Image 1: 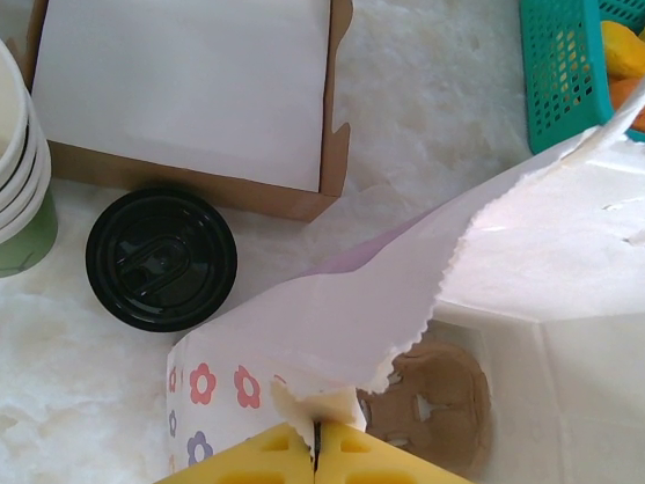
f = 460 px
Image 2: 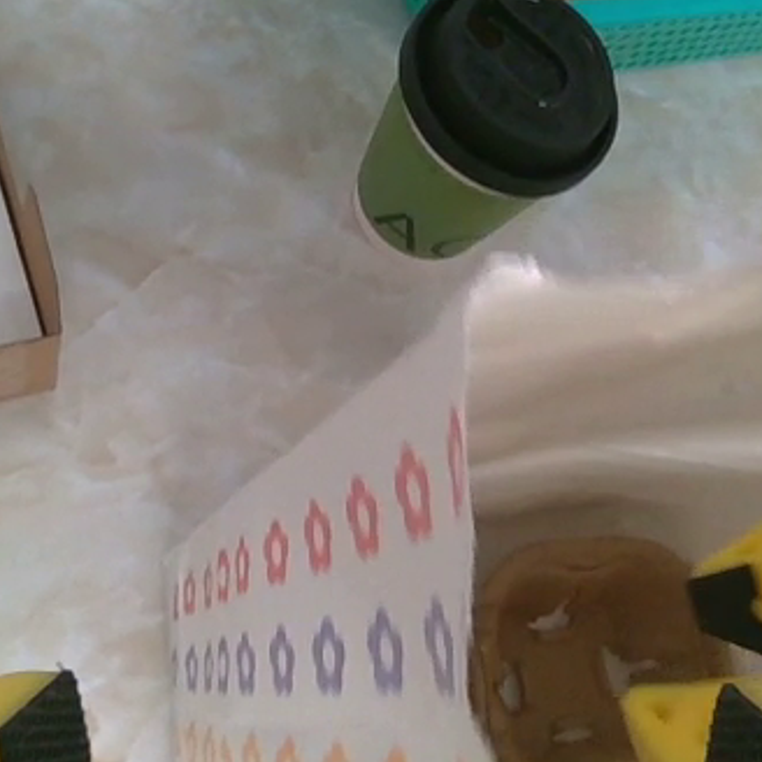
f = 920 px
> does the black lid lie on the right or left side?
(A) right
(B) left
(A) right
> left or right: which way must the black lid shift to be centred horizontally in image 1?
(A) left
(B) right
(B) right
